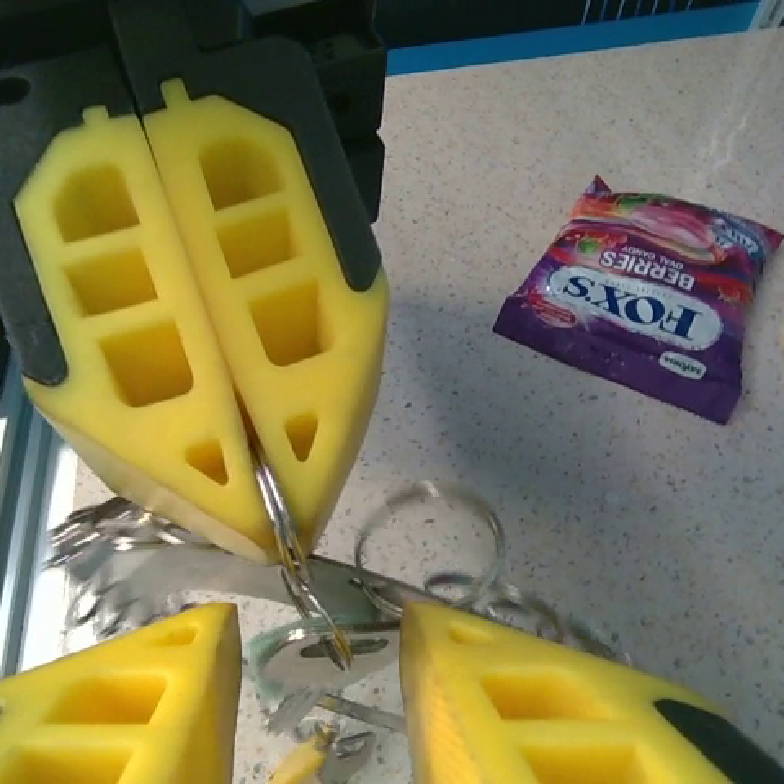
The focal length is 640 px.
Name the side of the small yellow-headed key at (306, 757) where the purple snack packet at (644, 301) is, right or left.
Options: right | left
right
Counting sideways only, which of the small yellow-headed key at (306, 757) or the purple snack packet at (644, 301) sits farther from the left side of the frame?
Options: the purple snack packet | the small yellow-headed key
the purple snack packet
